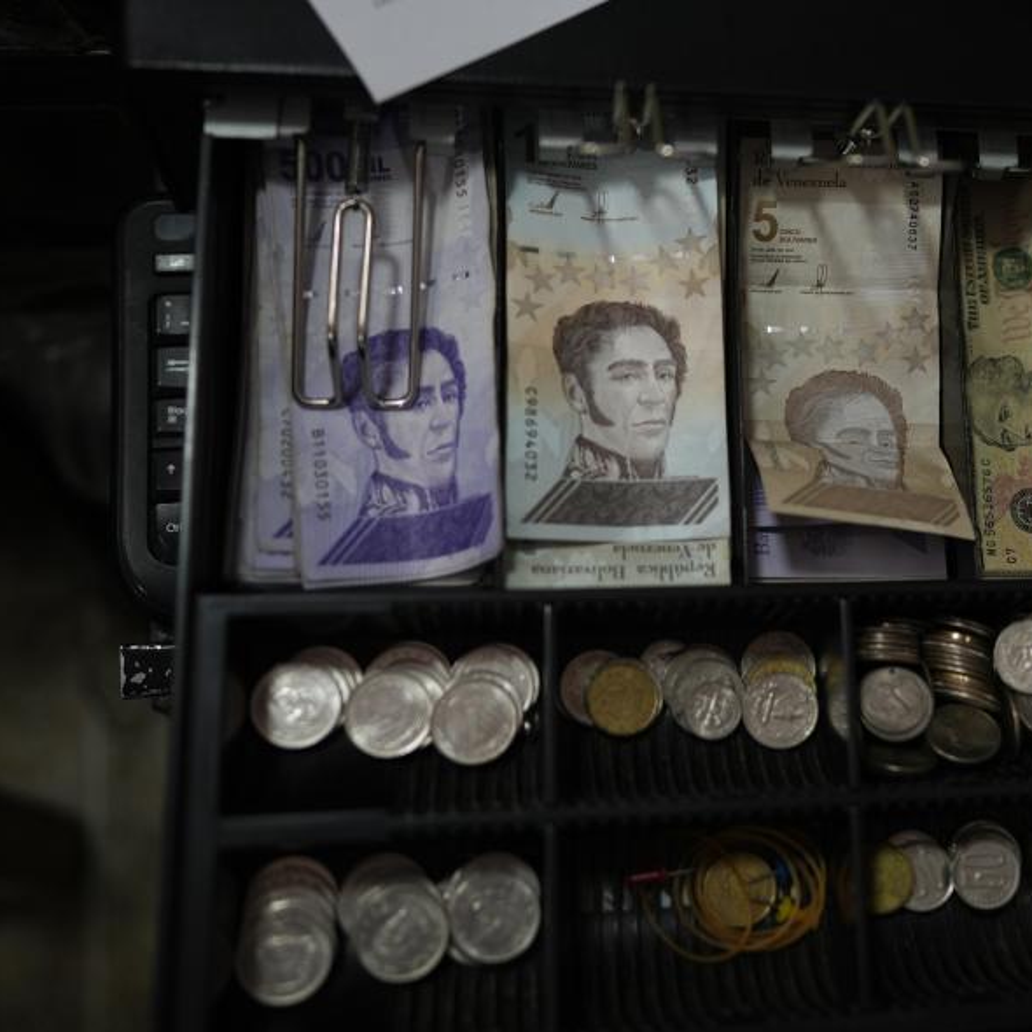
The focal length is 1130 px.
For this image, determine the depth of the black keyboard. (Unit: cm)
about 41.0 cm

